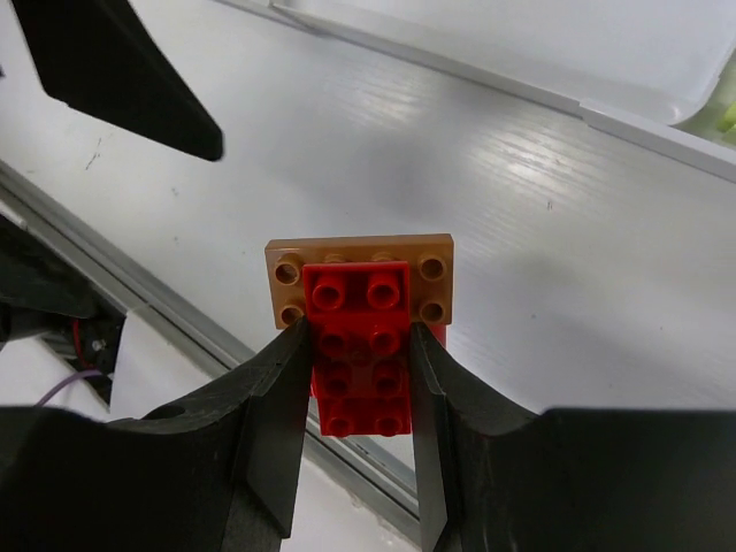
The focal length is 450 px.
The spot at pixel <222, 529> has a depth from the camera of seventy millimetres.
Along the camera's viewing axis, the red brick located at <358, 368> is one hundred forty-five millimetres out.
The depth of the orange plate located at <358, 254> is one hundred forty-nine millimetres.
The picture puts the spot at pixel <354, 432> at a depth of one hundred fifty-three millimetres.
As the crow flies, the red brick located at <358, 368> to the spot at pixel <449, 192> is one hundred fifty-seven millimetres.
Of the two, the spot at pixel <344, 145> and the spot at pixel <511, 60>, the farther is the spot at pixel <344, 145>.
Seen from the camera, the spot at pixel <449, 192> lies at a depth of two hundred seventy-two millimetres.
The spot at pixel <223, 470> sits sixty-four millimetres from the camera.
